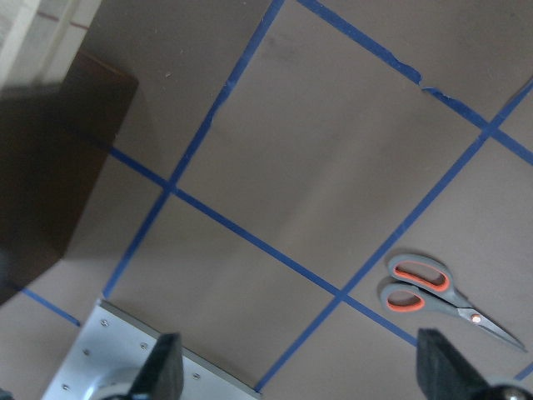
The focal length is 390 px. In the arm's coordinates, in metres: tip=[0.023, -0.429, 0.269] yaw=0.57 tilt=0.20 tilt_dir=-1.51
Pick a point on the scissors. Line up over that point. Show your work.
Scissors: at (439, 296)
Spot straight below the gripper: (305, 185)
Gap right in the picture ≈ 0.152 m
Gap up in the picture ≈ -0.131 m
Picture right, in the arm's axes = (cos(yaw), sin(yaw)) = (cos(0.57), sin(0.57)) = (0.842, 0.540)
Picture up, in the arm's axes = (-sin(yaw), cos(yaw)) = (-0.540, 0.842)
Move = gap right * picture right + gap up * picture up = 0.152 * (0.842, 0.540) + (-0.131) * (-0.540, 0.842) = (0.199, -0.028) m
New position = tip + move = (0.023, -0.429) + (0.199, -0.028) = (0.222, -0.457) m
Distance to move = sqrt(0.199^2 + (-0.028)^2) = 0.201 m
Lined up already (within 0.02 m)? 0.201 >= 0.02, so no
